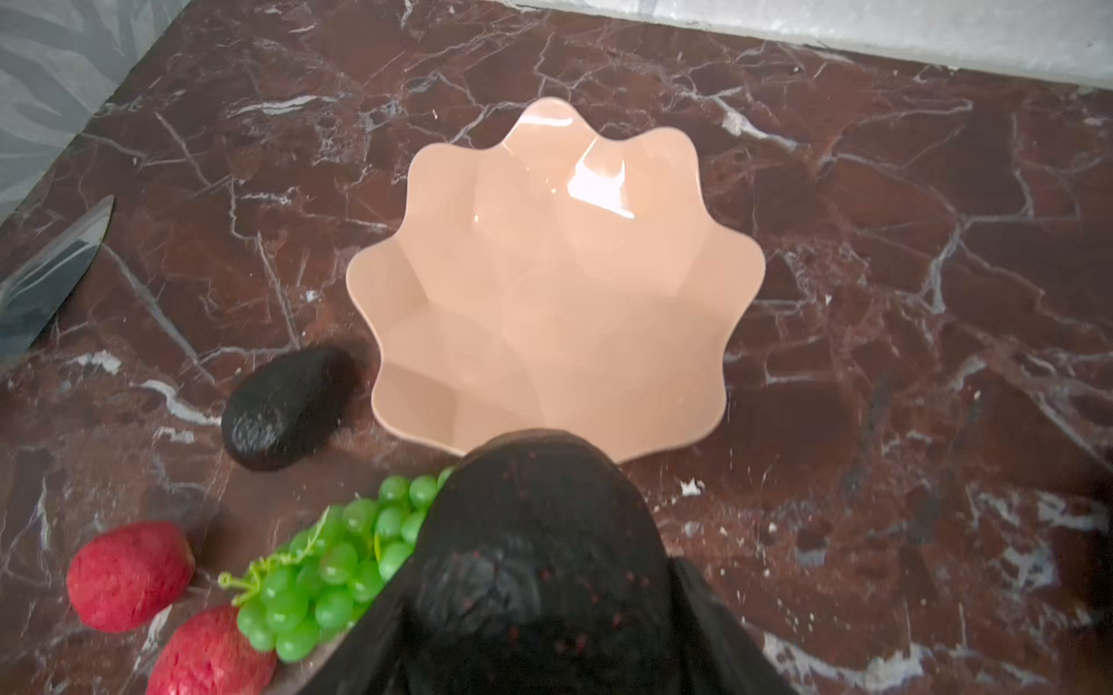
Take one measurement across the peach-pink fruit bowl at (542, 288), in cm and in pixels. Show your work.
Physical size ≈ 24.0 cm
Opposite edges: (376, 243), (731, 334)
Apparent size = √((731 - 376)² + (334 - 243)²) = 366 px
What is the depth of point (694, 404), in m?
0.217
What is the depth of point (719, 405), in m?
0.207
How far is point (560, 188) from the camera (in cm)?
30.6
